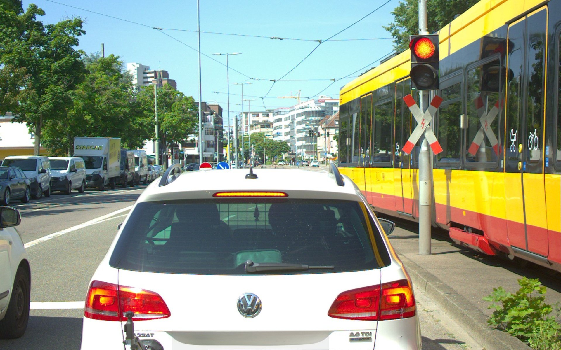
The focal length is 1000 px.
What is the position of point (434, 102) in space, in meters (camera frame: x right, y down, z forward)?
(2.12, -0.93, 13.59)

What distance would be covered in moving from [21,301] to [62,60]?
4878cm

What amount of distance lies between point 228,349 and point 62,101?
50847 mm

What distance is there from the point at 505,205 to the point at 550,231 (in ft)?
5.44

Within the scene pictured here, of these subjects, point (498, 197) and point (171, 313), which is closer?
point (171, 313)

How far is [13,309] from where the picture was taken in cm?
801

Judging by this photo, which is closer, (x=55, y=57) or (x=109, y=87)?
(x=55, y=57)

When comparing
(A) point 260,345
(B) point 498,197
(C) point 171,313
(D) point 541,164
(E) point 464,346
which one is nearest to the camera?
(A) point 260,345

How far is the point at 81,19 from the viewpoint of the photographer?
55748mm

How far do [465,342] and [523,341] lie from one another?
1.87 ft

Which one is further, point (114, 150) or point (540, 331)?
point (114, 150)

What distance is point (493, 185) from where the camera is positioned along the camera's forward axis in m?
11.6

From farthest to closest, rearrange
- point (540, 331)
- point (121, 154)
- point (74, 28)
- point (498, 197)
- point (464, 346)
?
point (121, 154) → point (74, 28) → point (498, 197) → point (464, 346) → point (540, 331)

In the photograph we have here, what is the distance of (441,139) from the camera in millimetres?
13535

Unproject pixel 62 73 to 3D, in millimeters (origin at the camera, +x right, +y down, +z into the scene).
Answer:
(-12037, -5453, 55801)

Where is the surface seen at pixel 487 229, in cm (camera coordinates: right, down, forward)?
(253, 71, 1212)

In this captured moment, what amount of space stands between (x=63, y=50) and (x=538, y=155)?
48649 millimetres

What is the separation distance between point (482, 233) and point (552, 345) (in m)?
5.51

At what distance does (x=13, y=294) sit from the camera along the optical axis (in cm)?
794

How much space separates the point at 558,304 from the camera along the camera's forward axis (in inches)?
358

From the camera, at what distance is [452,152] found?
44.2 feet

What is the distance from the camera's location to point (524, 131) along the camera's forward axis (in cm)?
1026

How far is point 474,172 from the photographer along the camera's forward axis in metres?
12.7
